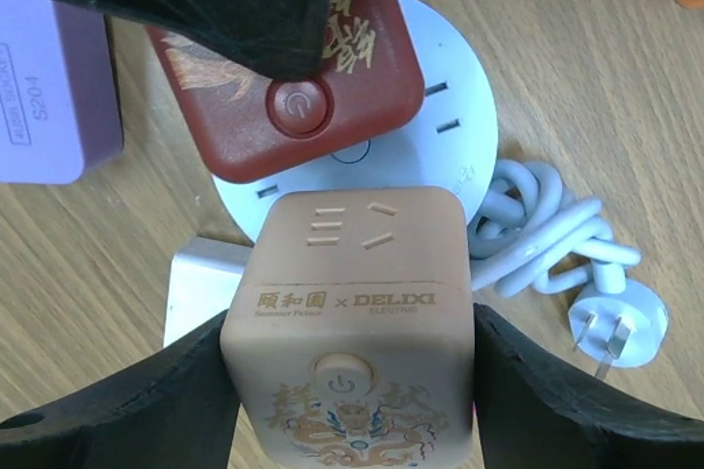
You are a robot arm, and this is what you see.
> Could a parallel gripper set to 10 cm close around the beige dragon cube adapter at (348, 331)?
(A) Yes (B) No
A
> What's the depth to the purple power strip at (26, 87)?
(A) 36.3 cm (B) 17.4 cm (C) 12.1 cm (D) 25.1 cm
B
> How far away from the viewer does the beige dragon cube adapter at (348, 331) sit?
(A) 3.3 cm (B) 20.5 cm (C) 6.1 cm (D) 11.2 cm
D
